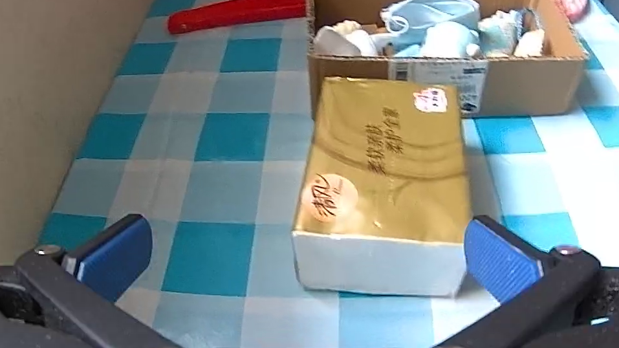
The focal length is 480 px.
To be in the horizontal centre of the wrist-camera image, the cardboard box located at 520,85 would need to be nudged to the left.
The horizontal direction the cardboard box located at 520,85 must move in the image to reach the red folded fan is left.
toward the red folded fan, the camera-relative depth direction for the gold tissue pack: farther
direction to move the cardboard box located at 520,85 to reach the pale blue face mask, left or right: left
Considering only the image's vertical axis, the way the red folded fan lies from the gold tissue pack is up.
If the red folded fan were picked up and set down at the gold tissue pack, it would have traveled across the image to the right.
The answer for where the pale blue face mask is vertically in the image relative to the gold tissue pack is up.
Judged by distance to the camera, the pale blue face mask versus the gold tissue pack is farther.
